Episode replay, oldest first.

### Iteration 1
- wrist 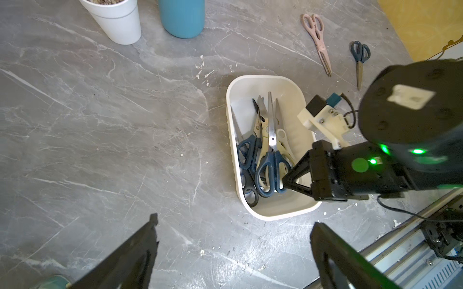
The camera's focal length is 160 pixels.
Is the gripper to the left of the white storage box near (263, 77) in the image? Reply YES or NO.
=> YES.
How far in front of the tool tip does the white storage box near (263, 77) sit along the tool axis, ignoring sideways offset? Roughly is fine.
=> Around 27 centimeters to go.

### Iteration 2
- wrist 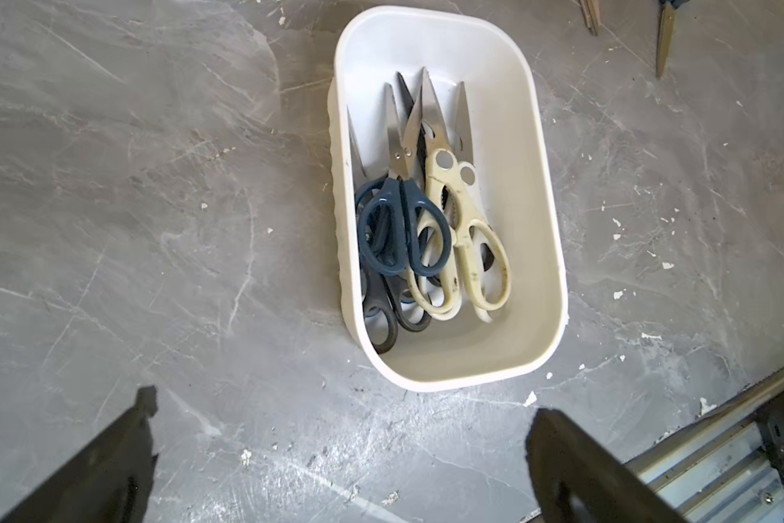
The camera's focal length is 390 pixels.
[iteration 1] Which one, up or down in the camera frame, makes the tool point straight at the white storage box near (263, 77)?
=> Move the hand up.
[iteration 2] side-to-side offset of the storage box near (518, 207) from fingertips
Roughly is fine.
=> 15 centimeters to the right, roughly.
